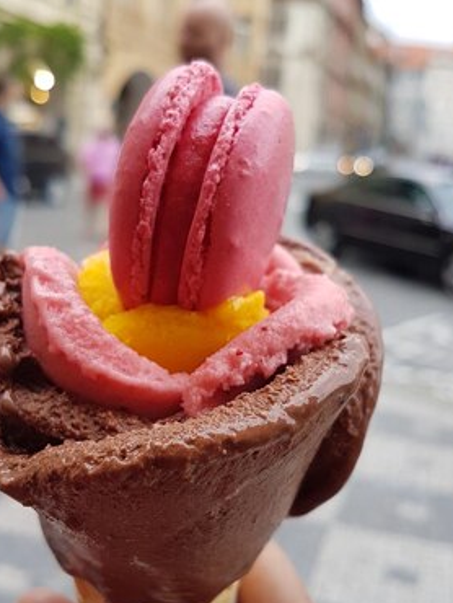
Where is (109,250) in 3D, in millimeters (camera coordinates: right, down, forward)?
(-143, -63, 1035)

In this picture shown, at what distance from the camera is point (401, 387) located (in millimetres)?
5441

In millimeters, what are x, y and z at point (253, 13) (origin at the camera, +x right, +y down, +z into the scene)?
(319, -3389, 10043)

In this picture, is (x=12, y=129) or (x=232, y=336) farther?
(x=12, y=129)

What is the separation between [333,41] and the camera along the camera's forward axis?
137ft

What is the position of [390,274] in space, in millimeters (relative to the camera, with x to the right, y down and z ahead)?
(2032, -330, 10383)

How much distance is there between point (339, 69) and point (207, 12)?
47.9 m

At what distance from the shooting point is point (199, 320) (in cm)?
99

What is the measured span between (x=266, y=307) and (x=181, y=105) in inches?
11.2

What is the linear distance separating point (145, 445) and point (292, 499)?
0.41 meters

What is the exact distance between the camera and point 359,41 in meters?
54.5

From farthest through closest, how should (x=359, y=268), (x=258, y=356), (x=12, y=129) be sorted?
(x=359, y=268)
(x=12, y=129)
(x=258, y=356)

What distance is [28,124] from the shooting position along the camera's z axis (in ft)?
58.3

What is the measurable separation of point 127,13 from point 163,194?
31.2 ft

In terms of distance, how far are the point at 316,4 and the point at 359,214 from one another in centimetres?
2406

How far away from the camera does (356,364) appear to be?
0.92m

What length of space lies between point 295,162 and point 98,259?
0.97ft

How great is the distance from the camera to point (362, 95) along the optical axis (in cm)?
6503

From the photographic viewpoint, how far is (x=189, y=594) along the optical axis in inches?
39.8

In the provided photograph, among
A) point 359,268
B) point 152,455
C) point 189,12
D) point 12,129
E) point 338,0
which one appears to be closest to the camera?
point 152,455

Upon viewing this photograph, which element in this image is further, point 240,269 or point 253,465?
point 240,269

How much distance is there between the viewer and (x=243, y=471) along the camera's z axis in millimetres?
827

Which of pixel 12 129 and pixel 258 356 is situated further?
pixel 12 129
